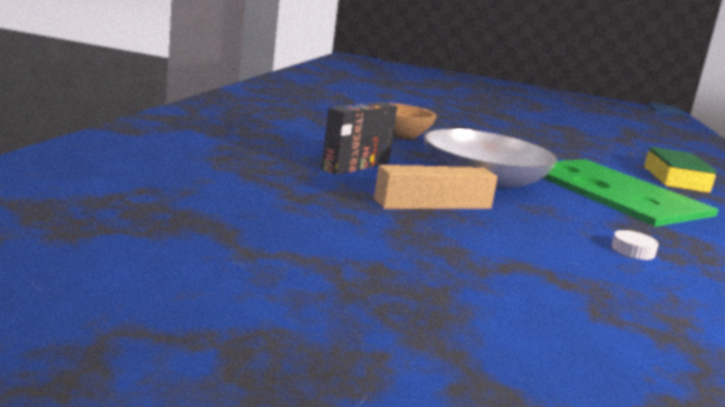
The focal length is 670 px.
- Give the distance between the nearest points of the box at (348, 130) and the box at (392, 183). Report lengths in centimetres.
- 7 centimeters.
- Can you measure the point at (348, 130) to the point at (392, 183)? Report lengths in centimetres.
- 11 centimeters.
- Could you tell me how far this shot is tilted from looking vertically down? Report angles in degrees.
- 71°.
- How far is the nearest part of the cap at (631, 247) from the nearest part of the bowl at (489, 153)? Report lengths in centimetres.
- 12 centimeters.
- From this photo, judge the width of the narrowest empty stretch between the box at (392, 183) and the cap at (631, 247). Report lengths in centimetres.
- 12 centimeters.
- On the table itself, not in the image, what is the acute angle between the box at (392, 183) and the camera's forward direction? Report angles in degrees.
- 68°.
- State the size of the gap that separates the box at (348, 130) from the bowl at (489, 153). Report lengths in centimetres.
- 4 centimeters.
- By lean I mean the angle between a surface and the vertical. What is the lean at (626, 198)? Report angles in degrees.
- 88°.
